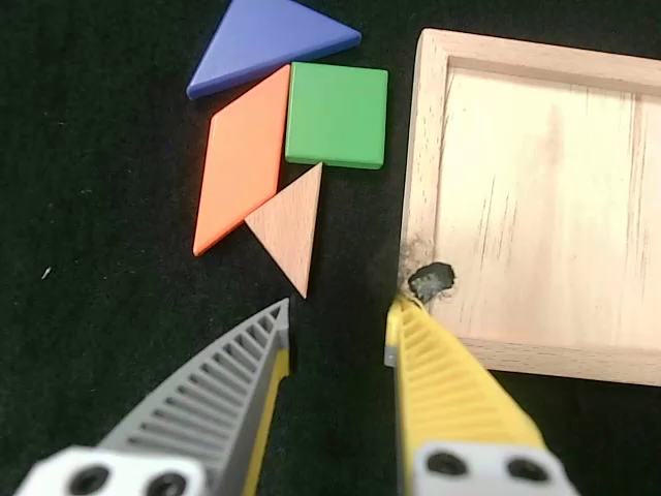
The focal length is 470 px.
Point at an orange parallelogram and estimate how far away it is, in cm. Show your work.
Pixel: (243, 159)
Endpoints: (206, 155), (281, 165)
Size in the image = sqrt((281 - 206)^2 + (165 - 155)^2) = 76 px
Real size: about 2.6 cm
Depth = focal length * real size / size in the image = 470 * 2.6 / 76 = 16.1 cm
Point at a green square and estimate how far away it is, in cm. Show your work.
Pixel: (338, 115)
Endpoints: (287, 111), (386, 120)
Size in the image = sqrt((386 - 287)^2 + (120 - 111)^2) = 99 px
Real size: about 3.5 cm
Depth = focal length * real size / size in the image = 470 * 3.5 / 99 = 16.6 cm
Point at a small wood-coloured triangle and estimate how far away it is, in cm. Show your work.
Pixel: (291, 221)
Endpoints: (244, 222), (314, 230)
Size in the image = sqrt((314 - 244)^2 + (230 - 222)^2) = 70 px
Real size: about 2.4 cm
Depth = focal length * real size / size in the image = 470 * 2.4 / 70 = 16.1 cm
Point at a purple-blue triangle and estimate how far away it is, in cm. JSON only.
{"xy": [263, 42], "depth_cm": 16.8}
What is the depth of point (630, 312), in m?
0.168
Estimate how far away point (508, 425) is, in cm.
8.4
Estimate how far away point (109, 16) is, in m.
0.175
